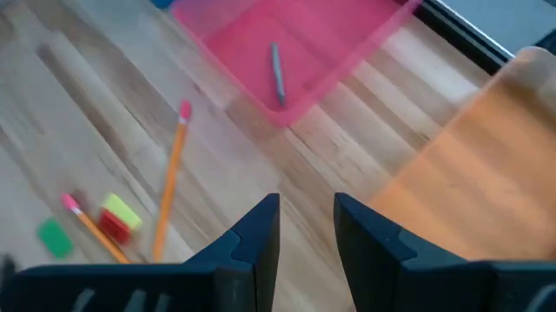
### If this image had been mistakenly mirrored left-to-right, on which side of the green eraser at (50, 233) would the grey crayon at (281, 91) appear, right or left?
left

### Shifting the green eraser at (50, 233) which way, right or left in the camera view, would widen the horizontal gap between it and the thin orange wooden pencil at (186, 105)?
left

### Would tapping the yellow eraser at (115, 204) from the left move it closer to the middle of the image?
yes

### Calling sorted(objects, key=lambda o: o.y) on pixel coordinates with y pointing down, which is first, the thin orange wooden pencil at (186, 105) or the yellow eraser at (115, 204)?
the thin orange wooden pencil

